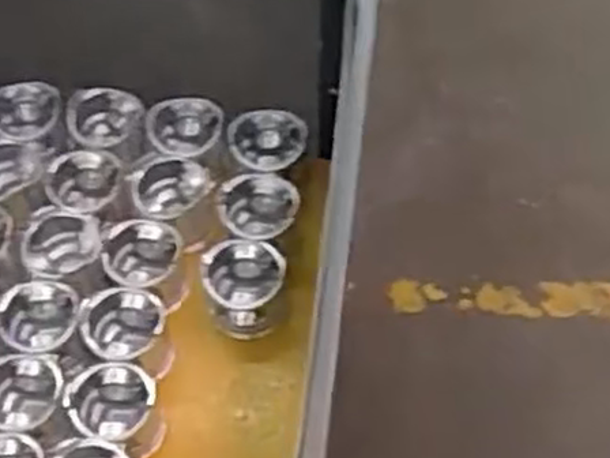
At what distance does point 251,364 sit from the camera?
1068 mm

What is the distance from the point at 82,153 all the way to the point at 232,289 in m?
0.243

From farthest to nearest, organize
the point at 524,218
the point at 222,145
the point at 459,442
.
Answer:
the point at 524,218
the point at 459,442
the point at 222,145

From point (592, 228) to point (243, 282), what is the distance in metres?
0.807

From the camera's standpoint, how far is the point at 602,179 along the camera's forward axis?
1669 mm

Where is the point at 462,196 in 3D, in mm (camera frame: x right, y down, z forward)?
(274, -51, 1703)

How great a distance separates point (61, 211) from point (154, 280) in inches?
5.48

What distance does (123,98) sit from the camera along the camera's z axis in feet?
3.849

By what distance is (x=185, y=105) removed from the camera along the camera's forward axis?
3.867ft

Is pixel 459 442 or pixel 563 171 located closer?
pixel 459 442

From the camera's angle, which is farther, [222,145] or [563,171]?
[563,171]

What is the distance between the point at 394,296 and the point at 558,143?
42.1 cm

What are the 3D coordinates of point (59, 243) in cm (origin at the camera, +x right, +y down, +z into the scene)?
(-28.1, 1.8, 108.1)

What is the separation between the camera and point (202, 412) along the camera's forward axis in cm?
99.0

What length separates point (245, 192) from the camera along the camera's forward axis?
110.5cm

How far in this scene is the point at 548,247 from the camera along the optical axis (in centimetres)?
165.4

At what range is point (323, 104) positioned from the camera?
1.164 meters

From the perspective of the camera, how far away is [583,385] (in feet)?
4.774

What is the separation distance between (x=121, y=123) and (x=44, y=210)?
15.6cm

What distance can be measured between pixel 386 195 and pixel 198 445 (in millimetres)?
824

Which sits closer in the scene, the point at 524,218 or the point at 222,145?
the point at 222,145

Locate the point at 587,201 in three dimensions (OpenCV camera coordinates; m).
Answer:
(0.481, -0.042, 1.665)

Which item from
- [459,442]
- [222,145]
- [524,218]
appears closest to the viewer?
[222,145]
